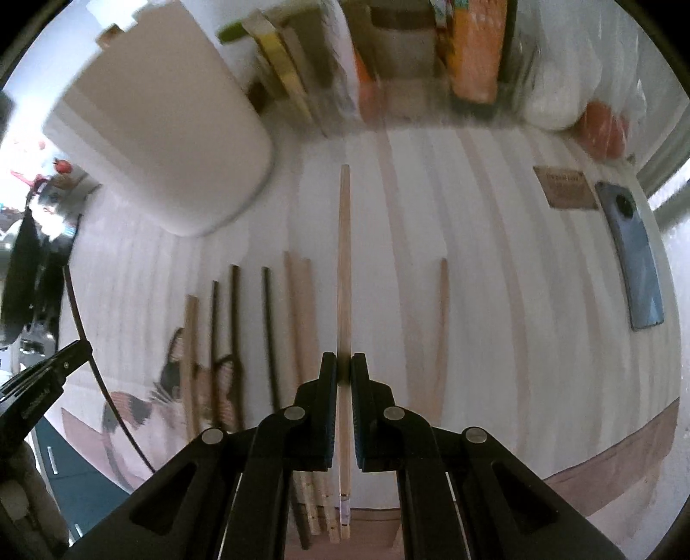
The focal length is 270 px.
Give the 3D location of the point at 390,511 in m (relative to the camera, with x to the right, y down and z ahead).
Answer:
(0.031, 0.155, 0.140)

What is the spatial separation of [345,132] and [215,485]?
0.259 m

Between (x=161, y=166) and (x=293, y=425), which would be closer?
(x=293, y=425)

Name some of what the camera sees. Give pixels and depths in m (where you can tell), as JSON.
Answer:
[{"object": "desk", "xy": [474, 302], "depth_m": 0.163}, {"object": "pale wooden chopstick", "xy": [343, 259]}]

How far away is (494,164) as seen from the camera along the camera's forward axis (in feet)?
0.595

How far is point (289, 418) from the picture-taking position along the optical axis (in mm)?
73

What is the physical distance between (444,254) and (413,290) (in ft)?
0.113

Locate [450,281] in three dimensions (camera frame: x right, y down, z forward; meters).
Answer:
(0.070, -0.008, 0.169)

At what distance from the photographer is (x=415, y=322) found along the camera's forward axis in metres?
0.168

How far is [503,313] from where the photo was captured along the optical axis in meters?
0.157

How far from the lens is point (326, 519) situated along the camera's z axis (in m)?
0.143

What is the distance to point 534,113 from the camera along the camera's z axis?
0.166m

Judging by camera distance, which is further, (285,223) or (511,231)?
(285,223)

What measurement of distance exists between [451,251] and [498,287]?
0.138 ft

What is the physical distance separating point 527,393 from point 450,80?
0.259 meters

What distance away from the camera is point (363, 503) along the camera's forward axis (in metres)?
0.145

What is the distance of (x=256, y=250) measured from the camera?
20.2 cm

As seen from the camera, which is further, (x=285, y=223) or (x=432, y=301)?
(x=285, y=223)
